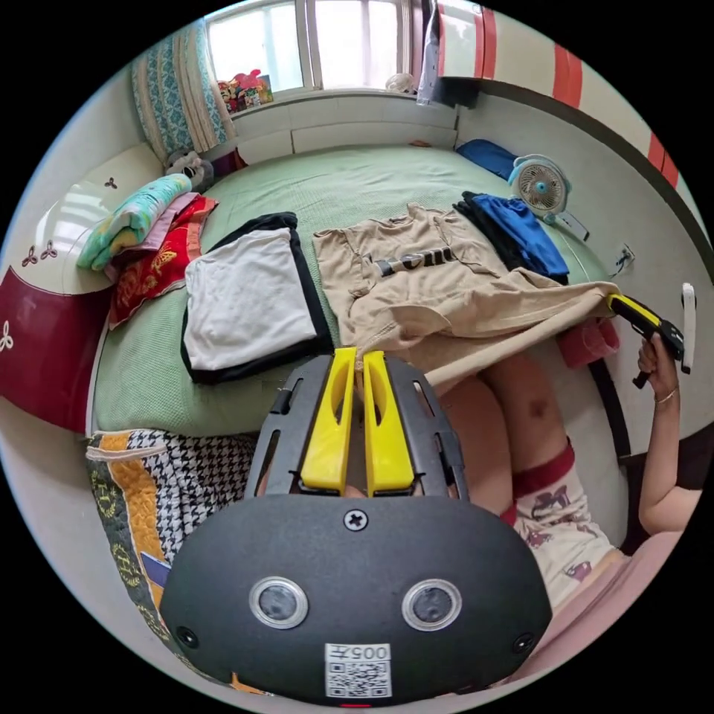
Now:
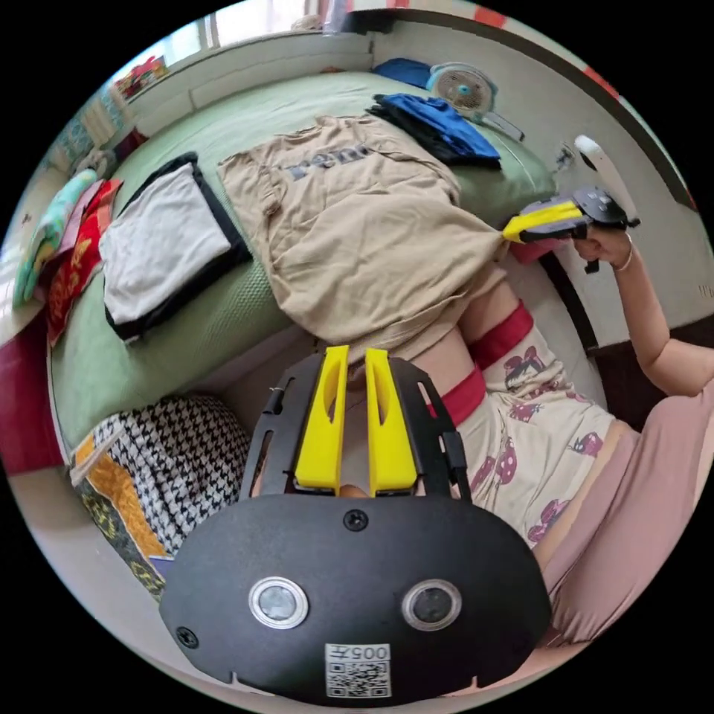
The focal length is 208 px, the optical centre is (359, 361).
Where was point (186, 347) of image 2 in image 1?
[252, 408]
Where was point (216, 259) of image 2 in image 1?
[301, 343]
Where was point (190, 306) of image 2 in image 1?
[266, 375]
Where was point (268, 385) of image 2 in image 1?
hidden
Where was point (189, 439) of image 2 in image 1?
[221, 474]
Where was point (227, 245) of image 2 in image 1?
[313, 333]
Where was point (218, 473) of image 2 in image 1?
hidden
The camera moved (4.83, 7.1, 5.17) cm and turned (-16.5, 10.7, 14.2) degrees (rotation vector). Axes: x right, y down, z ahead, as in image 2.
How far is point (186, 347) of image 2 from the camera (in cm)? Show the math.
Match in image 1: (252, 408)
Lens distortion: too large to triangulate
Depth: about 29.6 cm
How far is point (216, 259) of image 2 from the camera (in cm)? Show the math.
Match in image 1: (301, 343)
Lens distortion: too large to triangulate
Depth: about 27.2 cm
